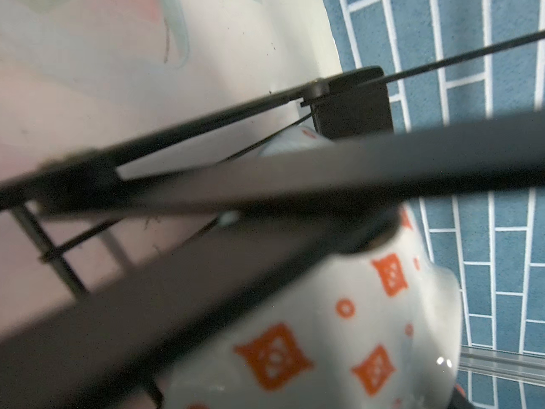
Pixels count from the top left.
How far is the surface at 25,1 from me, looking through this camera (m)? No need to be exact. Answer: 0.10 m
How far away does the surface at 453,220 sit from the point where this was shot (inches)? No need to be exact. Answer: 14 in
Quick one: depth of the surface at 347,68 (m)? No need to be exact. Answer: 0.32 m
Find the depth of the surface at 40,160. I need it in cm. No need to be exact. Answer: 10 cm
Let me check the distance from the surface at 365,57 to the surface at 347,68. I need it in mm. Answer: 21 mm
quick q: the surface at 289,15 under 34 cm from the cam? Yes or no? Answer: yes
